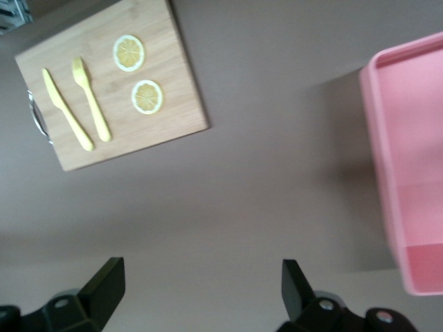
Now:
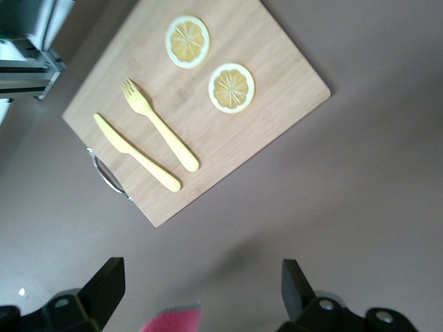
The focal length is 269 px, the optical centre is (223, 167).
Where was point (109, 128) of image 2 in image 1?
[52, 84]
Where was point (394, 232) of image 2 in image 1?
[219, 227]
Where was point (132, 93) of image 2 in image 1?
[78, 68]
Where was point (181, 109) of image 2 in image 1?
[110, 95]
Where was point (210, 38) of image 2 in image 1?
[145, 58]
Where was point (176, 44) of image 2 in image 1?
[120, 51]
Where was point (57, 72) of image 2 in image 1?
[23, 22]
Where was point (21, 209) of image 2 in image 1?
out of view
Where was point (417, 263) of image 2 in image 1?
[226, 251]
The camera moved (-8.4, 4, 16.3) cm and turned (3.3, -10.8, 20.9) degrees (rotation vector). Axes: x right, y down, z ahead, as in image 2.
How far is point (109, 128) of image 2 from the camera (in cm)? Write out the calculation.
In image 1: (52, 84)
Lens distortion: small
Corrected for the turn = (52, 84) rotated by (-3.3, 10.8, -20.9) degrees = (103, 158)
Parallax in y = 158 - 128 = 30 px
Pixels from centre = 158 - 167 = -9 px
Depth = (focal length * move down - pixels from centre * move ahead) / parallax = (269 * 4 - (-9) * 16.3) / 30 = (1076 - (-146.7)) / 30 = 1222.7 / 30 = 40.8 cm
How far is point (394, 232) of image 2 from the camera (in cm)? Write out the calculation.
In image 1: (219, 227)
Lens distortion: small
Corrected for the turn = (219, 227) rotated by (-3.3, 10.8, -20.9) degrees = (295, 233)
Parallax in x = 295 - 394 = -99 px
Pixels from centre = 295 - 223 = 72 px
Depth = (focal length * move right - pixels from centre * move ahead) / parallax = (269 * (-8.4) - 72 * 16.3) / (-99) = (-2259.6 - 1173.6) / (-99) = -3433.2 / (-99) = 34.7 cm
